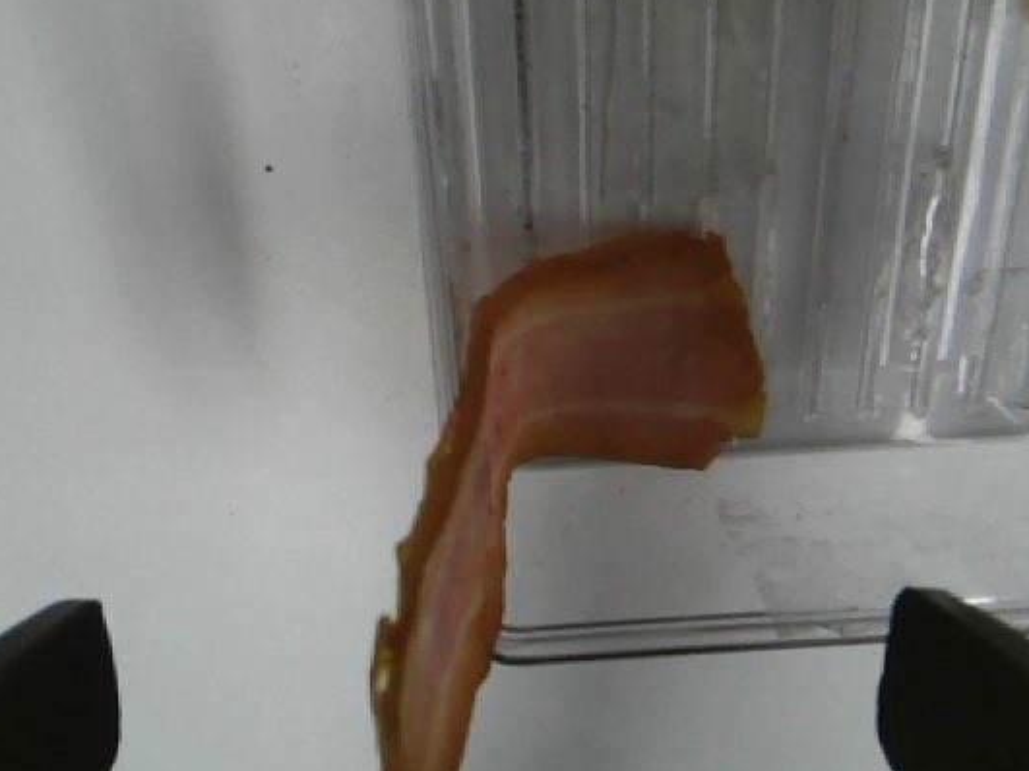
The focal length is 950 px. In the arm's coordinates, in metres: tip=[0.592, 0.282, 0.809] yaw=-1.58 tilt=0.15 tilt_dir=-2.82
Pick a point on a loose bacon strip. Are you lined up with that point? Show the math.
Loose bacon strip: pixel (562, 369)
Spot straight below the gripper: (493, 603)
Offset right in the picture ≈ 0.016 m
Offset up in the picture ≈ 0.007 m
Picture right, in the arm's axes = (cos(yaw), sin(yaw)) = (cos(-1.58), sin(-1.58)) = (-0.009, -1.000)
Picture up, in the arm's axes = (-sin(yaw), cos(yaw)) = (1.000, -0.009)
Move = offset right × picture right + offset up × picture up = 0.016 × (-0.009, -1.000) + 0.007 × (1.000, -0.009) = (0.007, -0.016) m
Goal = tip + move = (0.592, 0.282) + (0.007, -0.016) = (0.599, 0.266) m
Distance to move = √(0.007² + (-0.016)²) = 0.017 m
Lined up (within 0.02 m)? 0.017 < 0.02, so yes
